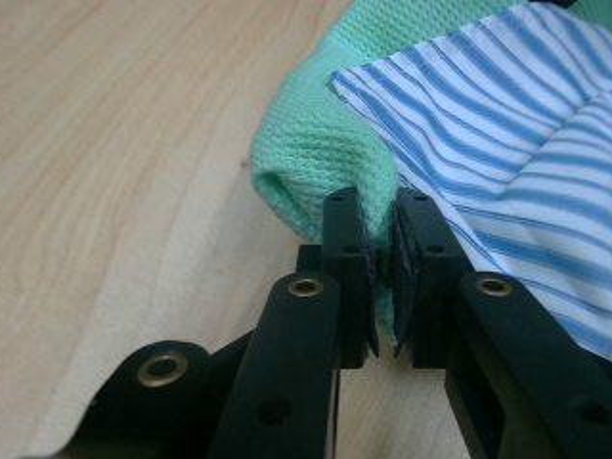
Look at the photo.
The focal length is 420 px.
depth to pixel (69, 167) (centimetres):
15.3
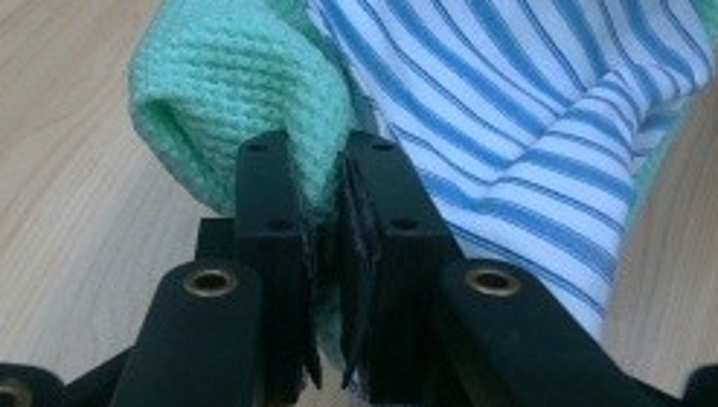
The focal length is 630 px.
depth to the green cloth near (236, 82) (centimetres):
10.7
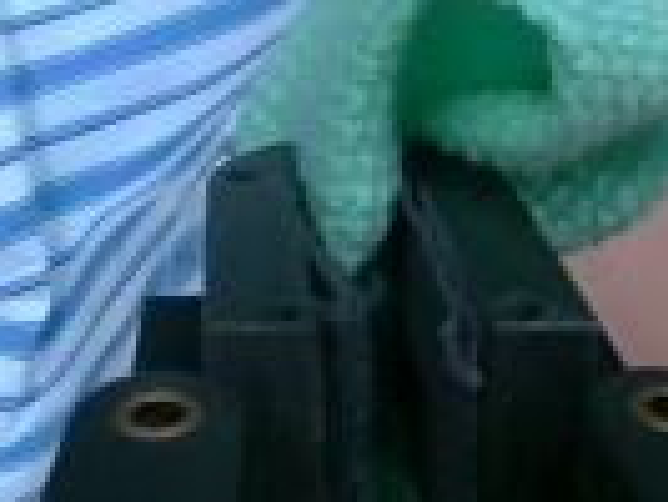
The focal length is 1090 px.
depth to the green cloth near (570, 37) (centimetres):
9.4
